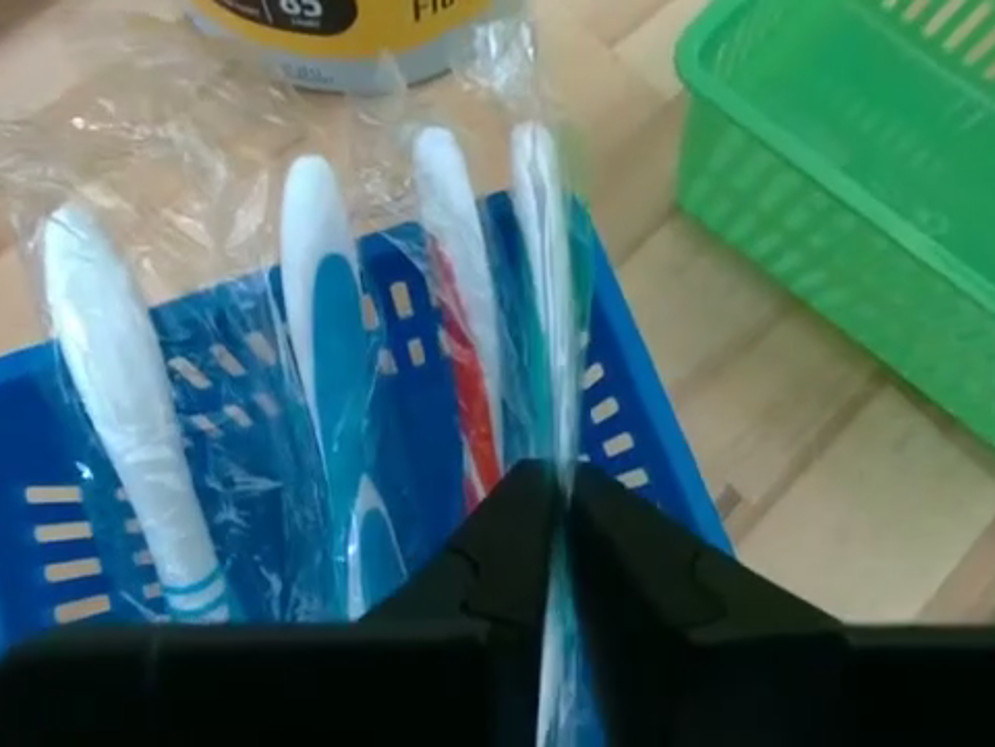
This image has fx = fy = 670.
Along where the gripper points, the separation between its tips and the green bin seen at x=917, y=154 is 4.1 inches.
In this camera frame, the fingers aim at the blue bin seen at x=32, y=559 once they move down.
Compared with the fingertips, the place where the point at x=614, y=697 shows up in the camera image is lower.
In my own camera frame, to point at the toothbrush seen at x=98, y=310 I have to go up.
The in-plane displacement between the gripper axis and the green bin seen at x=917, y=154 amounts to 4.3 inches to the right and 2.0 inches up.
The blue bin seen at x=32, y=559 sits 4.4 inches from the camera.
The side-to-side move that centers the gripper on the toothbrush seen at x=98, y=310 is 2.8 inches to the left.
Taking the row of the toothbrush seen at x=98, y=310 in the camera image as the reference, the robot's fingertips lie below it.
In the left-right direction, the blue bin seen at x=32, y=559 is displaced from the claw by 3.4 inches to the left.
